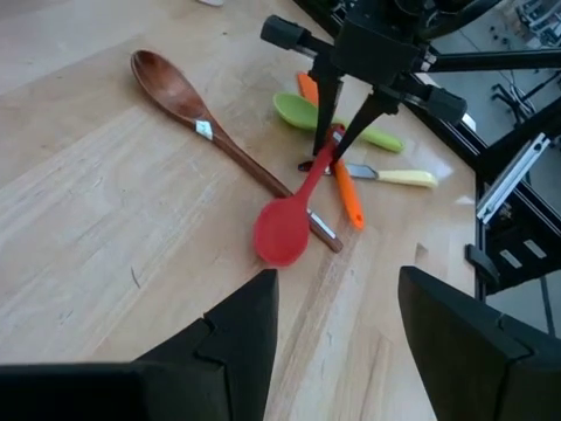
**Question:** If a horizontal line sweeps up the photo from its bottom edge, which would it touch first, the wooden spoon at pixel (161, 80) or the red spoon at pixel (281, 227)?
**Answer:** the red spoon

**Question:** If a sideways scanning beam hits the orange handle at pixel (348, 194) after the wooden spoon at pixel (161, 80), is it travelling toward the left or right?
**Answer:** right

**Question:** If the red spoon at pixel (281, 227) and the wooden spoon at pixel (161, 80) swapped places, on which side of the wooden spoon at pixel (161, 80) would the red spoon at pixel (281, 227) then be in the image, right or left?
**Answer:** left

